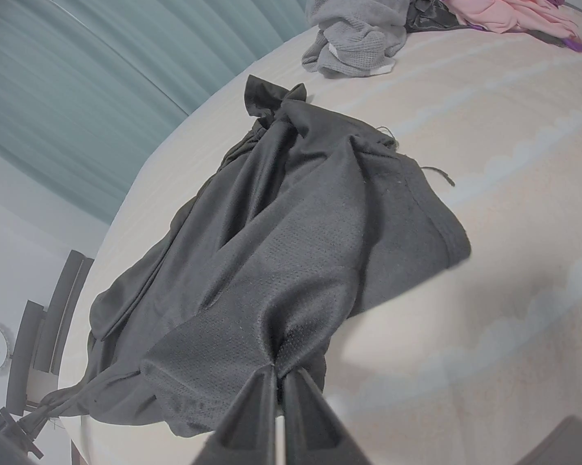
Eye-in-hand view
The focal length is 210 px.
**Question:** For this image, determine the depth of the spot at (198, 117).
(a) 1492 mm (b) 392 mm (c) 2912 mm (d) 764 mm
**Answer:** (d)

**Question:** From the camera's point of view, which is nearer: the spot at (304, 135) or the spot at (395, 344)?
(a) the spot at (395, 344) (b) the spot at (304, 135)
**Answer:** (a)

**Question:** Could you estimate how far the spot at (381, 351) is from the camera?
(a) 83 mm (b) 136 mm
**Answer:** (a)

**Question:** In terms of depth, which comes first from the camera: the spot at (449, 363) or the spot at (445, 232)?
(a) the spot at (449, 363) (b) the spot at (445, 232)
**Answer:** (a)

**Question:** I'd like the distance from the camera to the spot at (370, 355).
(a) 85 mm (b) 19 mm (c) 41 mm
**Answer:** (a)

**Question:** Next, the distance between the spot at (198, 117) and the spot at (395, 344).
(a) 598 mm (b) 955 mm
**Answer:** (b)

